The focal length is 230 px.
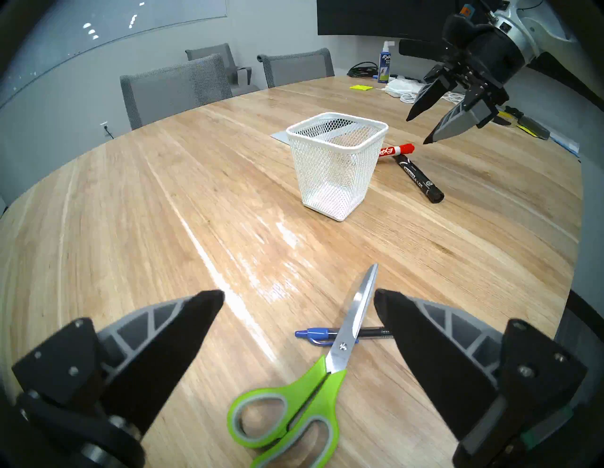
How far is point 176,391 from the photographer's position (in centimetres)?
16.8

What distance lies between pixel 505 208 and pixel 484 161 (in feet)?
0.54

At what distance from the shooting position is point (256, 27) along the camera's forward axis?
1719 mm

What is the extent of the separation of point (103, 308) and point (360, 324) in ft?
0.91

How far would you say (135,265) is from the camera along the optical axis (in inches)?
10.60

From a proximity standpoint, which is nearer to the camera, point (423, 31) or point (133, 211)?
point (133, 211)

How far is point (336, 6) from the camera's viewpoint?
1.02 m

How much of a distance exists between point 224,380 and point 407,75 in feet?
4.83

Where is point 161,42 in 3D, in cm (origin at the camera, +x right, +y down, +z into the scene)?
(-128.0, -173.8, 171.0)

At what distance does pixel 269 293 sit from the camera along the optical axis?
0.772ft

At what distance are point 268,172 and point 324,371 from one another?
33.8cm

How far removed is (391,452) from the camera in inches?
5.21

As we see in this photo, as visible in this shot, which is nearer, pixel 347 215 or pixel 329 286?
pixel 329 286

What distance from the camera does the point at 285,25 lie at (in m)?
1.50

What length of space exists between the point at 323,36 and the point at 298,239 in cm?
165.3

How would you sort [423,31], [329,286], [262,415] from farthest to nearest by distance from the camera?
[423,31] > [329,286] > [262,415]

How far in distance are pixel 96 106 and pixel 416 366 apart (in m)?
2.72

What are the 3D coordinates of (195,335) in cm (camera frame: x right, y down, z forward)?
(-4.4, 4.2, 8.9)

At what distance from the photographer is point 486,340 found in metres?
0.06

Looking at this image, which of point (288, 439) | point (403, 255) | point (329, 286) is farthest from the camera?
point (403, 255)

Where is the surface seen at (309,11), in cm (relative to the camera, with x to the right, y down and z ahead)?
(5.9, -145.6, 128.3)

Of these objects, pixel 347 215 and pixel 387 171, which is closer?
pixel 347 215

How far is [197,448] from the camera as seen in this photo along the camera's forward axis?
0.14m
